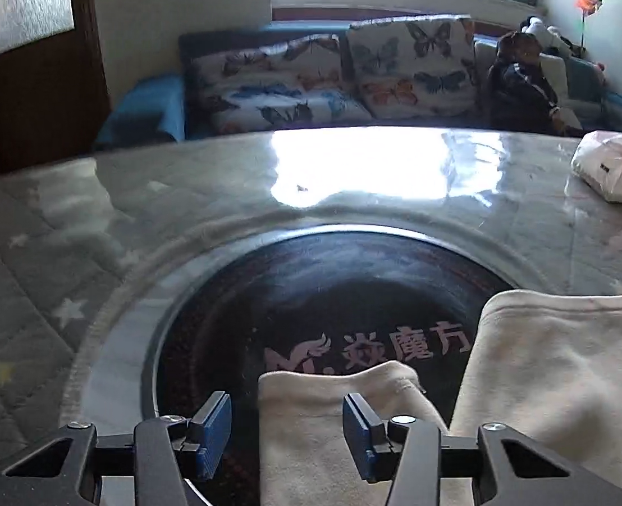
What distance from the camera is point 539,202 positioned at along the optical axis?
353mm

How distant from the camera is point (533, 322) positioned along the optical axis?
0.670 feet

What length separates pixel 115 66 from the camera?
62.34 inches

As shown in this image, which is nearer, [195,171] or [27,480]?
[27,480]

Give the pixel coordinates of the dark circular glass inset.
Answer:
(342,298)

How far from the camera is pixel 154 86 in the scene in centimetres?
135.8

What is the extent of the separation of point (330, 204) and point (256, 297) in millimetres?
120

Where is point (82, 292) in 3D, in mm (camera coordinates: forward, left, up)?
(244, 150, -23)

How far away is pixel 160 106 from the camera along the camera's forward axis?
3.659 ft

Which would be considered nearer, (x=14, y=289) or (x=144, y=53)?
(x=14, y=289)

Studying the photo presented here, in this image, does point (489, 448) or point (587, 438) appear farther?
point (587, 438)

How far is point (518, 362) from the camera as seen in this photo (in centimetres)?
18.9

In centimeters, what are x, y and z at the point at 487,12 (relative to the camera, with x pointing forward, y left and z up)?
(236.8, -123.3, 170.0)

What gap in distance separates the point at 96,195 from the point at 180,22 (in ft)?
5.21

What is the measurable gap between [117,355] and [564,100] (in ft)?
7.58

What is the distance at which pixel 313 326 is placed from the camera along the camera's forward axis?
0.23m

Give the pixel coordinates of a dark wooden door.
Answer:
[22, 35]

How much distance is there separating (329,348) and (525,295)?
11.8cm

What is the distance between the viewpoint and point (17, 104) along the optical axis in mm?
1657
